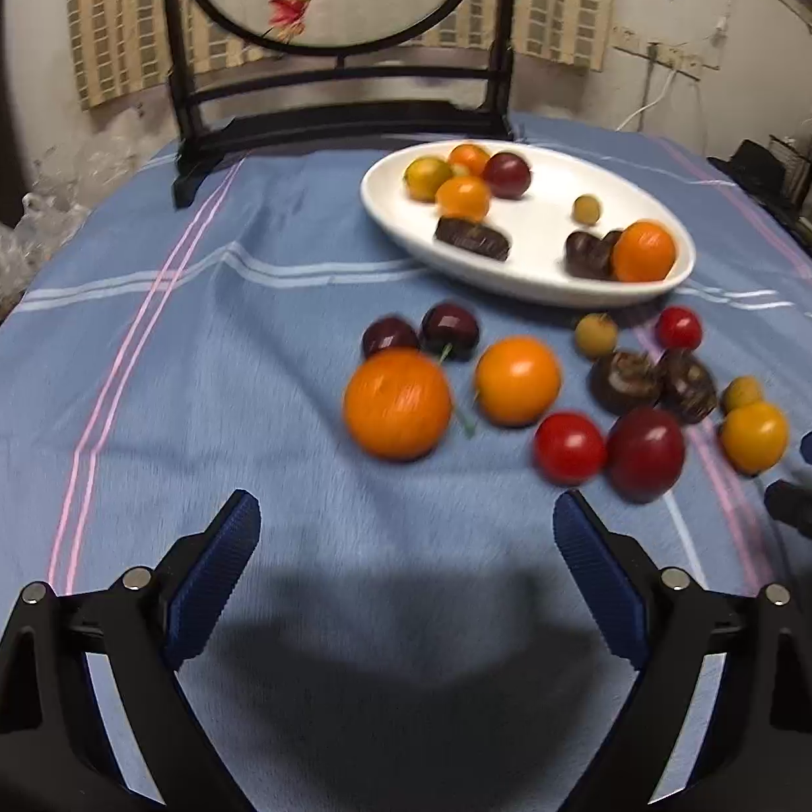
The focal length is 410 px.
**Rotate the picture so its left edge becomes the top. Is the round orange citrus fruit at x=646, y=253 now above or below the big orange at x=397, y=399?**
below

**With pixel x growing to the right, is the x of the big orange at x=397, y=399 minus the x of the round orange citrus fruit at x=646, y=253 positive or negative?**
negative

**If you stood where the camera is, facing the same way, which way, left or right, would you turn your head to look straight at the white plate at x=536, y=223?**
right

